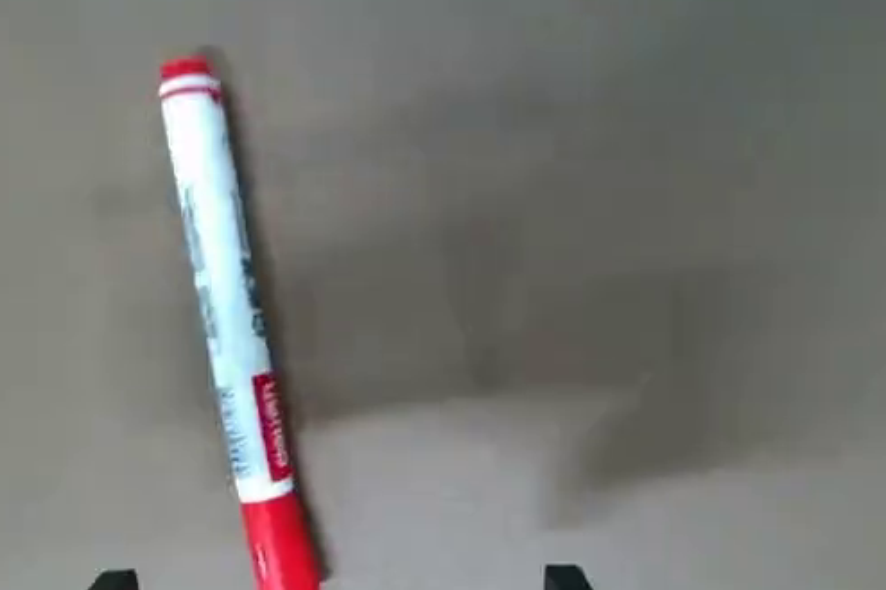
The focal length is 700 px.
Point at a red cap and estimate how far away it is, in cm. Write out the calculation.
Location: (280, 544)
Edge pixels: (253, 560), (313, 548)
Size in the image = sqrt((313 - 253)^2 + (560 - 548)^2) = 61 px
Actual size ≈ 1.6 cm
Depth = focal length * actual size / size in the image = 700 * 1.6 / 61 = 18.4 cm
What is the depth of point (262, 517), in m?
0.179
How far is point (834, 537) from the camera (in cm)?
16.3
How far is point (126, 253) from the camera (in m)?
0.194
